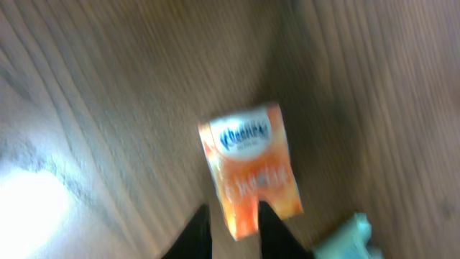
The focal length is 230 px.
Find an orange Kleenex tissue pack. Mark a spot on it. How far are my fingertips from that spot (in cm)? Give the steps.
Where the fingertips would meet: pixel (227, 214), depth ≈ 9.5 cm
Orange Kleenex tissue pack: pixel (243, 137), depth ≈ 13.7 cm
Ahead = object depth - fingertip depth = 13.7 - 9.5 = 4.2 cm
Right of the fingertips ≈ 0.9 cm
Down from the fingertips ≈ -3.0 cm
Distance = √(ahead² + right² + down²) = √(4.2² + 0.9² + (-3.0)²) = 5.2 cm
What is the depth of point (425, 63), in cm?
22.1
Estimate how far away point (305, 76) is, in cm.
18.3
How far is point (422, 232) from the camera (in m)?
0.241
